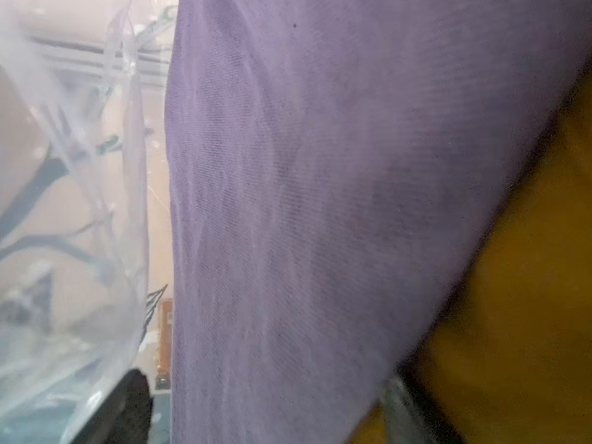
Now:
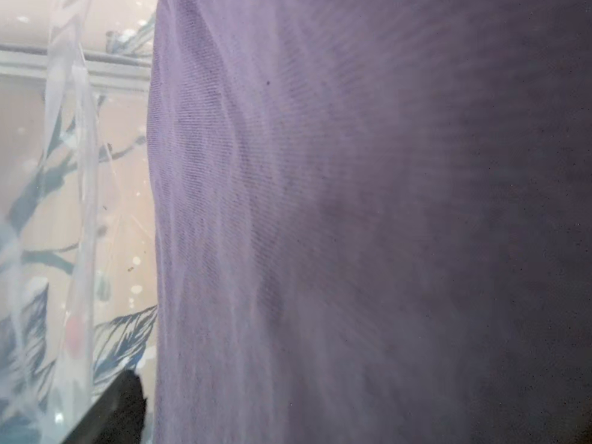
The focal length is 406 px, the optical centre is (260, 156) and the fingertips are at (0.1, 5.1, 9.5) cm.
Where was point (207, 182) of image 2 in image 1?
[227, 138]
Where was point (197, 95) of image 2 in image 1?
[221, 61]
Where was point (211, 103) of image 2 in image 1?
[234, 66]
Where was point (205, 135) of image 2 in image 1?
[227, 96]
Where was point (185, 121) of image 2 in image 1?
[207, 88]
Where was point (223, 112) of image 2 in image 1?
[247, 70]
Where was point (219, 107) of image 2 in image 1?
[242, 68]
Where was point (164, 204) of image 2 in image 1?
[182, 169]
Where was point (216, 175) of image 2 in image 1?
[236, 129]
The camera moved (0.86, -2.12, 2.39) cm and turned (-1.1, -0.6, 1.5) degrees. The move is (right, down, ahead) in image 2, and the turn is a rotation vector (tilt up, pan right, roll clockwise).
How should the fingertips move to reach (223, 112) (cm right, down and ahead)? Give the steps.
Match in image 1: (247, 70)
Lens distortion: small, but non-square pixels can throw off triangulation
Estimated depth ≈ 11.7 cm
Right of the camera = (x − centre x) × depth / focal length = (223 − 260) × 11.7 / 406 = -1.1 cm
Down from the camera = (y − centre y) × depth / focal length = (112 − 156) × 11.7 / 406 = -1.3 cm
From the fingertips = (right, down, depth) − fingertips = (-1.1, -1.3, 11.7) − (0.1, 5.1, 9.5) = (-1.2, -6.4, 2.2) cm
Would closing now pinch that exact spot? no
